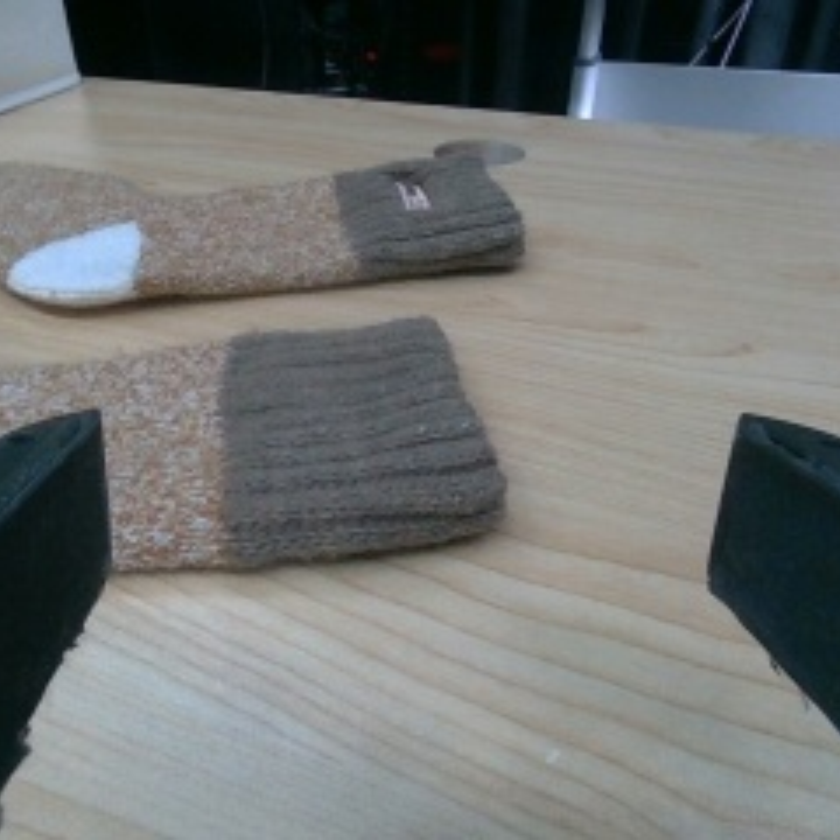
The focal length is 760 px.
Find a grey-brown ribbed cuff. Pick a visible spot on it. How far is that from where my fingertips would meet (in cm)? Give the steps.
Where the fingertips would meet: at (394, 463), depth ≈ 11.2 cm
Grey-brown ribbed cuff: at (365, 474), depth ≈ 17.5 cm
Ahead = object depth - fingertip depth = 17.5 - 11.2 = 6.3 cm
Right of the fingertips ≈ -0.2 cm
Down from the fingertips ≈ 0.6 cm
Straight-line distance = √(ahead² + right² + down²) = √(6.3² + (-0.2)² + 0.6²) = 6.3 cm
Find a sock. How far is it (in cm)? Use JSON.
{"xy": [82, 239], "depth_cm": 30.3}
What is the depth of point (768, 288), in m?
0.275
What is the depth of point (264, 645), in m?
0.157
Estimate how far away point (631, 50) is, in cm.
155.8
